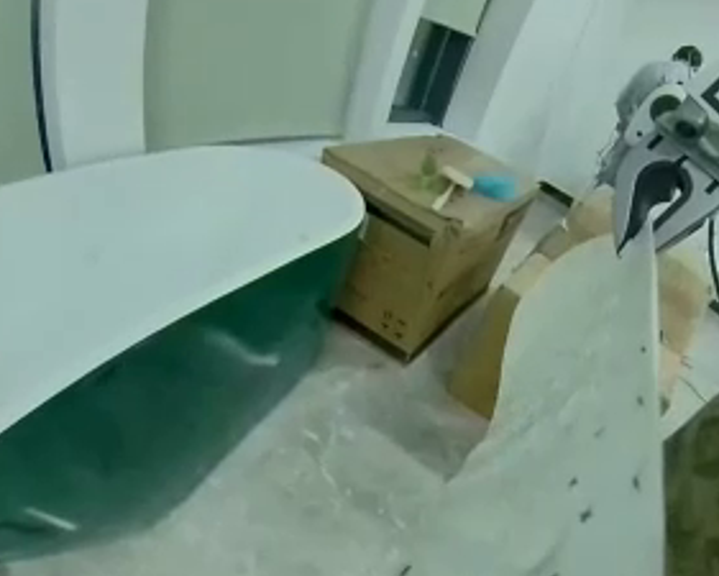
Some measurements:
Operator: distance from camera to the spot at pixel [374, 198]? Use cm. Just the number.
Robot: 112.9
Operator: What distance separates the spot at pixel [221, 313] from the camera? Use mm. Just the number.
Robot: 649
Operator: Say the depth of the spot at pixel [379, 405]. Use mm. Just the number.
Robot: 1185
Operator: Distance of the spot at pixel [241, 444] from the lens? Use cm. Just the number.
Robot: 101.6
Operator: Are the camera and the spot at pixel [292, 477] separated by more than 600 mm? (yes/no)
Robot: Yes.
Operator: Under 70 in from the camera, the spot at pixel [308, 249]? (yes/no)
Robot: Yes.
